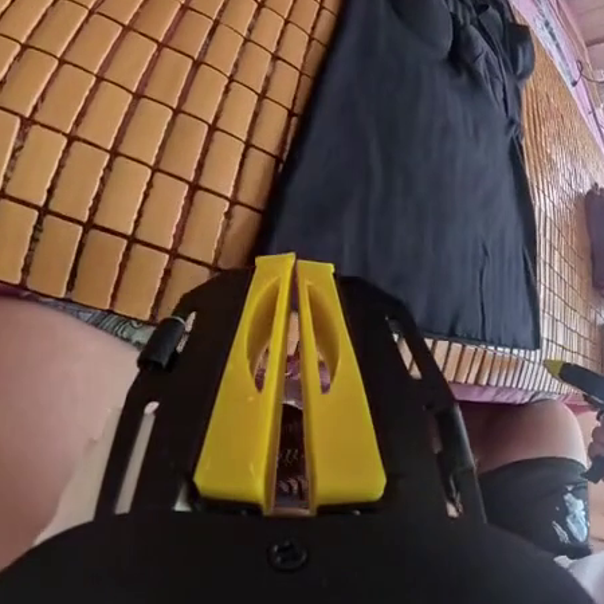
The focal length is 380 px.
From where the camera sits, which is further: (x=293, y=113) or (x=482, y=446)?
(x=482, y=446)

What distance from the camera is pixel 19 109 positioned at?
0.665ft

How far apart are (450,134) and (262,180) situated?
1.090 feet

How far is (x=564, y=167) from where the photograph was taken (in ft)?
3.01

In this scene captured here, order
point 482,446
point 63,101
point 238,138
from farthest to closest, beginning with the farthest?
point 482,446
point 238,138
point 63,101

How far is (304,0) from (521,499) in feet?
2.73

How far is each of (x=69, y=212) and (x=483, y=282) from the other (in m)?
0.54

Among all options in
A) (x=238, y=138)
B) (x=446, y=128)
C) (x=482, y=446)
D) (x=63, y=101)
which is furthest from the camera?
(x=482, y=446)

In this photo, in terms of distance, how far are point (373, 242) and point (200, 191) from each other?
0.19 meters

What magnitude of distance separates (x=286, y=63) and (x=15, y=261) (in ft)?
1.01

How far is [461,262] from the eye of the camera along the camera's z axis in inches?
19.55

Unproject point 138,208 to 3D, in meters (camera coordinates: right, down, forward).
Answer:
(-0.122, -0.067, 0.261)

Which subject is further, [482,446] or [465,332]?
[482,446]

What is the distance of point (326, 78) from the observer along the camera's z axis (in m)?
0.35

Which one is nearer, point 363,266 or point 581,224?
point 363,266

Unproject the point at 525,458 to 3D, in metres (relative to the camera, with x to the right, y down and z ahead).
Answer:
(0.450, 0.329, 0.663)

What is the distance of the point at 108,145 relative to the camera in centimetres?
24.4

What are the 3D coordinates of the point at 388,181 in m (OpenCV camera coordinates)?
(0.098, -0.135, 0.407)

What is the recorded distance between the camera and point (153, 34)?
25.7 cm

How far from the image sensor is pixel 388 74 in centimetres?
41.0

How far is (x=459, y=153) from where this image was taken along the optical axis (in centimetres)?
50.2

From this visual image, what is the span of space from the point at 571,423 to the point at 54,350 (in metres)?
0.95

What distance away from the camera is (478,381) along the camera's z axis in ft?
1.79
